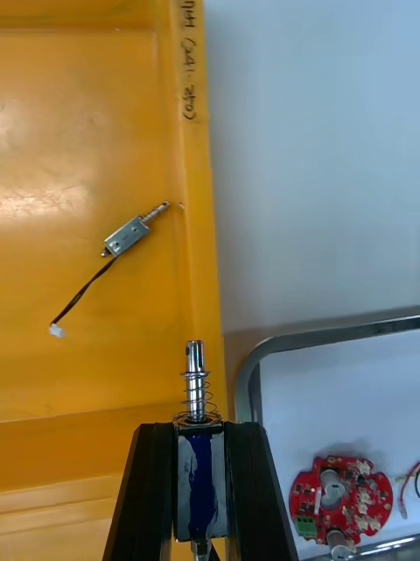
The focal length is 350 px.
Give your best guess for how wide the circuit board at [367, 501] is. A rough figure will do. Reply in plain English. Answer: In reality, the circuit board at [367, 501] is 90 mm wide.
